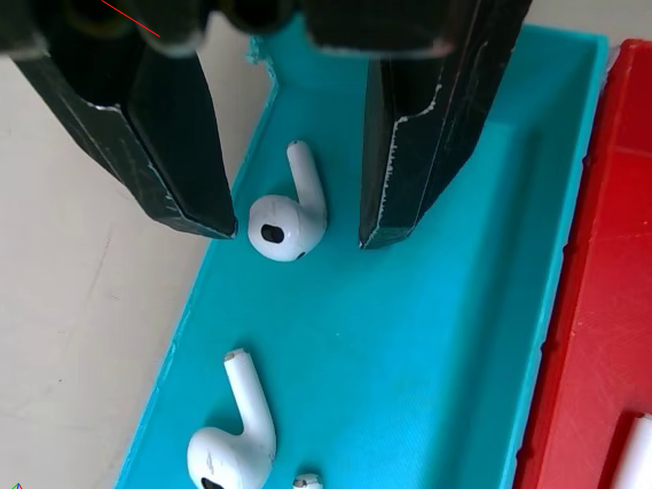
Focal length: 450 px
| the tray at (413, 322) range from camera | 10 centimeters. |
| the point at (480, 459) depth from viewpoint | 8 centimeters. |
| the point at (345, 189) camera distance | 11 centimeters. |
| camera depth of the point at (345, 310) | 11 centimeters. |
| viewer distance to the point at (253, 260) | 11 centimeters. |
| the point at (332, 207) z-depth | 11 centimeters. |
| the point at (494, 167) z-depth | 11 centimeters. |
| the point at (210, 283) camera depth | 11 centimeters. |
